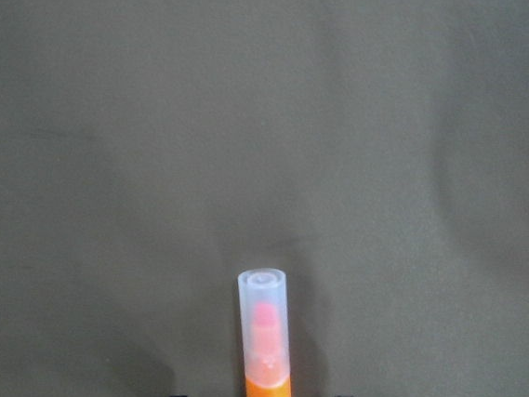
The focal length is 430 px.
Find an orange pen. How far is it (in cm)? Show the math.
Pixel: (263, 296)
Endpoints: (243, 339), (287, 337)
Size in the image = sqrt((287 - 243)^2 + (339 - 337)^2) = 44 px
Physical size ≈ 1.5 cm
Depth = focal length * physical size / size in the image = 430 * 1.5 / 44 = 14.7 cm
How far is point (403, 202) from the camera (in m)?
0.147
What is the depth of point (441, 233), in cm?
15.0
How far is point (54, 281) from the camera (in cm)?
14.8
